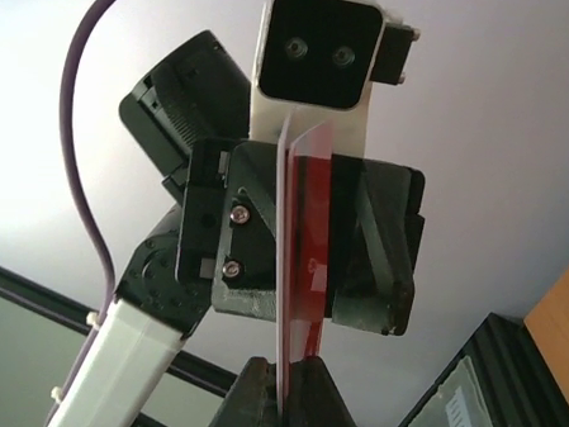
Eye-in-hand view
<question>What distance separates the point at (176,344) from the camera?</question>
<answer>0.332 m</answer>
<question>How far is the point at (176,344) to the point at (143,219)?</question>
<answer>0.360 m</answer>
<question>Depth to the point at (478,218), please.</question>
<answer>0.624 m</answer>
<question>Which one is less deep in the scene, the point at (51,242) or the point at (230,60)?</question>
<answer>the point at (230,60)</answer>
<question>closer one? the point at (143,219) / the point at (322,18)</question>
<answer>the point at (322,18)</answer>
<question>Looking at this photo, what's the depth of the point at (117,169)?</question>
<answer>0.636 m</answer>
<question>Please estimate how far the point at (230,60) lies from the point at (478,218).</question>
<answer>0.453 m</answer>
